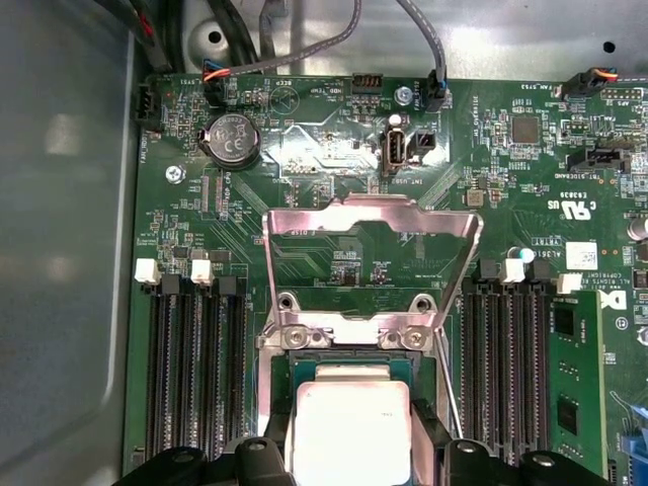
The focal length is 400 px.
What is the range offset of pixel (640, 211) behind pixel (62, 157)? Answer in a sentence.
Behind pixel (62, 157), at a greater camera distance, sits pixel (640, 211), by 4.5 centimeters.
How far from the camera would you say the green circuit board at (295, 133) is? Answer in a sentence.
The camera sees the green circuit board at (295, 133) at a depth of 16.8 centimeters.
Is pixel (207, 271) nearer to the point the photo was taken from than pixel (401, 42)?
yes
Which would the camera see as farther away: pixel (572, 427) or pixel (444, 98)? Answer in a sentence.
Of the pair pixel (572, 427) and pixel (444, 98), the one farther out is pixel (444, 98).
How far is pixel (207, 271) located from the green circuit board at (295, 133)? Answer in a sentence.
distance from pixel (207, 271) to the green circuit board at (295, 133) is roughly 6.8 centimeters
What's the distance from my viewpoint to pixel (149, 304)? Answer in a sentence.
The image puts pixel (149, 304) at a depth of 15.9 centimeters.
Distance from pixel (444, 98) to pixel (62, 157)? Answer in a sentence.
The distance from pixel (62, 157) to pixel (444, 98) is 14.1 centimeters.
